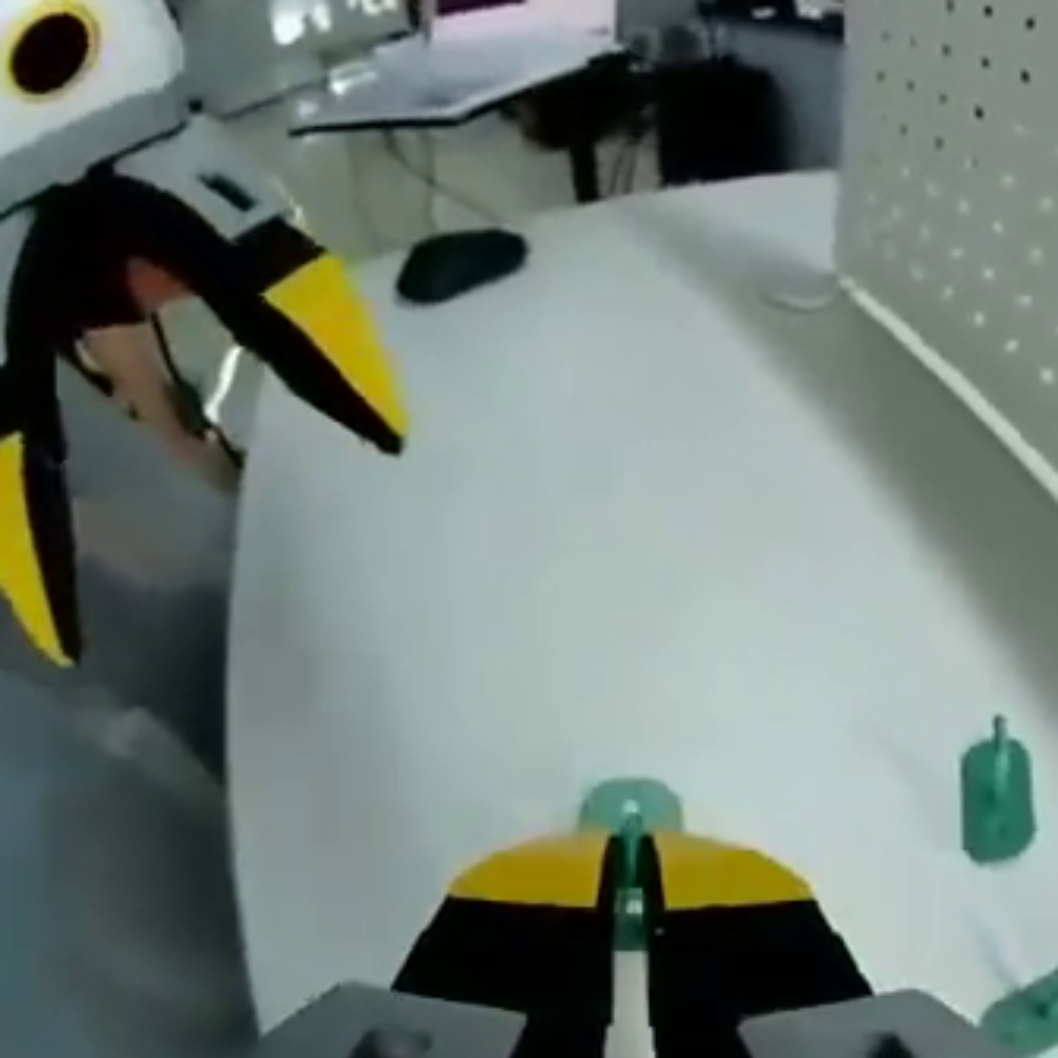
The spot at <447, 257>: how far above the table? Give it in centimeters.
2.9 cm
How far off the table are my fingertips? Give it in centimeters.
7.9 cm
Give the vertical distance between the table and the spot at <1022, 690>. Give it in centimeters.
0.0 cm
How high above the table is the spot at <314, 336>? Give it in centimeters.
15.1 cm
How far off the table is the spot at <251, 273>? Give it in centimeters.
16.4 cm
